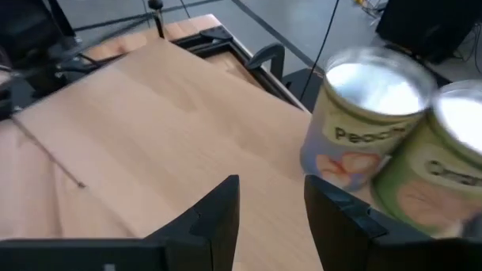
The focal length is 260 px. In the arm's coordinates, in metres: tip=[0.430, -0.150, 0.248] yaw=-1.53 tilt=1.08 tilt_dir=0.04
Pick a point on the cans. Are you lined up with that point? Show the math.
Cans: at (345, 146)
Going straight down, the gripper lands at: (264, 259)
Offset right in the image: about 0.052 m
Offset up in the image: about 0.052 m
Image right, in the arm's axes = (cos(yaw), sin(yaw)) = (cos(-1.53), sin(-1.53)) = (0.041, -0.999)
Image up, in the arm's axes = (-sin(yaw), cos(yaw)) = (0.999, 0.041)
Move = offset right * image right + offset up * image up = 0.052 * (0.041, -0.999) + 0.052 * (0.999, 0.041) = (0.054, -0.050) m
Target = tip + move = (0.430, -0.150) + (0.054, -0.050) = (0.484, -0.200) m
Distance to move = sqrt(0.054^2 + (-0.050)^2) = 0.074 m
Lined up (within 0.02 m)? 0.074 >= 0.02, so no
